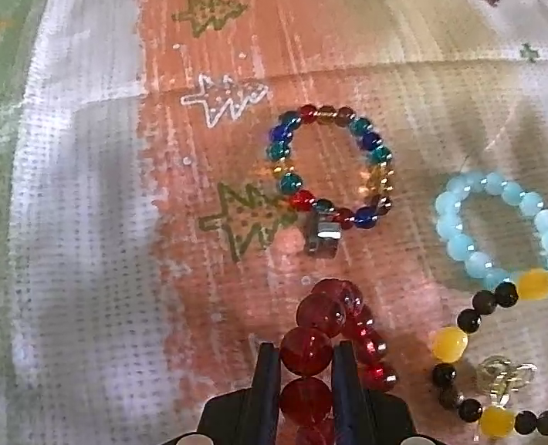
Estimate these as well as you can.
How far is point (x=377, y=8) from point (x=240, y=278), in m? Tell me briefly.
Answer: 0.187 m
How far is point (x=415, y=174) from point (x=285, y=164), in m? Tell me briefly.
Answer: 0.061 m
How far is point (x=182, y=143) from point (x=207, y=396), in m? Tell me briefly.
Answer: 0.112 m
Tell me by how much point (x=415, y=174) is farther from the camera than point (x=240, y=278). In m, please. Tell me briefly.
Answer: Roughly 0.028 m.
